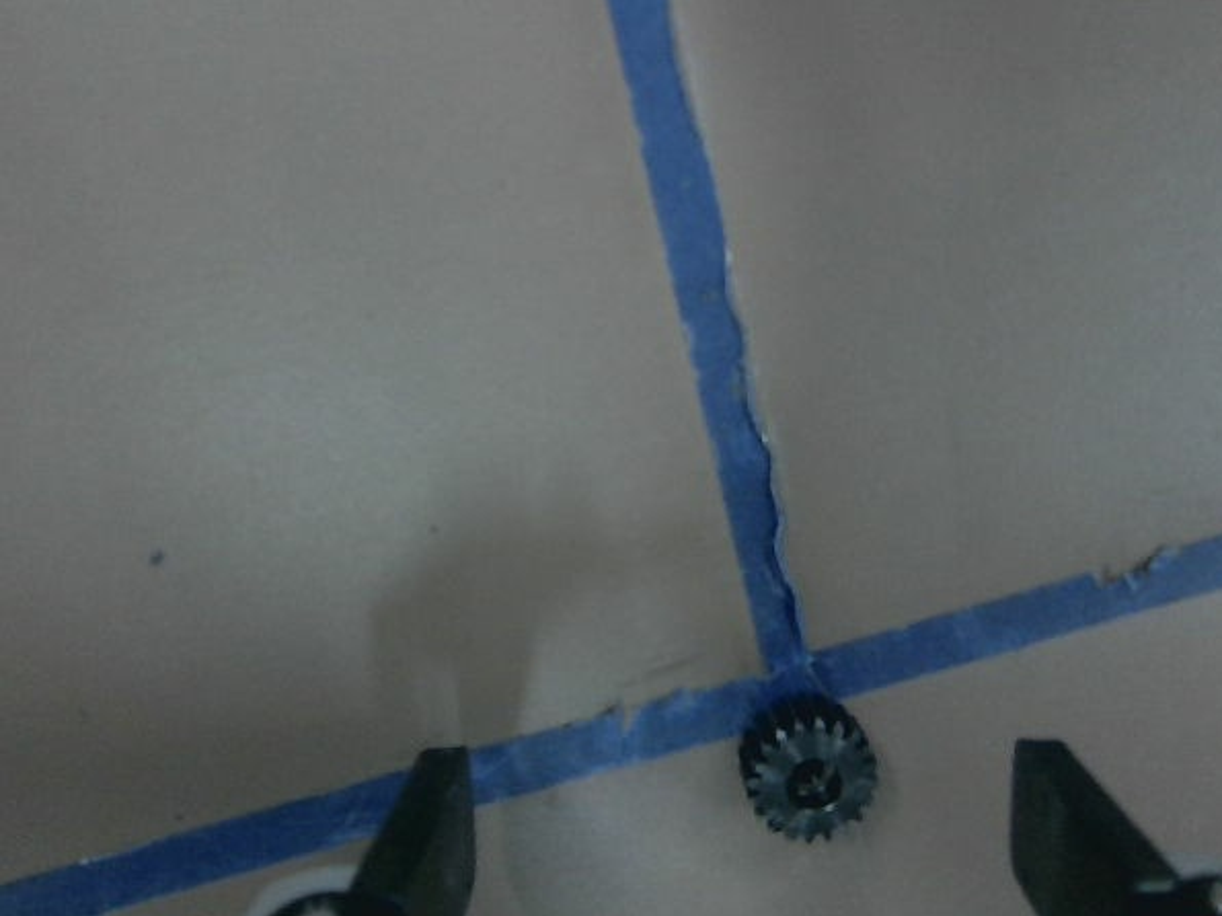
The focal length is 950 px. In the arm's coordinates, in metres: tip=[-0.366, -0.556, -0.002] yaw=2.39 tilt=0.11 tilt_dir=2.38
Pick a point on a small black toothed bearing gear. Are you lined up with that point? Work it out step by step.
Small black toothed bearing gear: pixel (806, 752)
Where the gripper would land: (735, 767)
Gap right in the image ≈ 0.011 m
Gap up in the image ≈ 0.004 m
Image right, in the arm's axes = (cos(yaw), sin(yaw)) = (cos(2.39), sin(2.39)) = (-0.731, 0.683)
Image up, in the arm's axes = (-sin(yaw), cos(yaw)) = (-0.683, -0.731)
Move = gap right × image right + gap up × image up = 0.011 × (-0.731, 0.683) + 0.004 × (-0.683, -0.731) = (-0.011, 0.005) m
Target = tip + move = (-0.366, -0.556) + (-0.011, 0.005) = (-0.377, -0.551) m
Length of the move = √((-0.011)² + 0.005²) = 0.012 m
Lined up (within 0.02 m)? 0.012 < 0.02, so yes
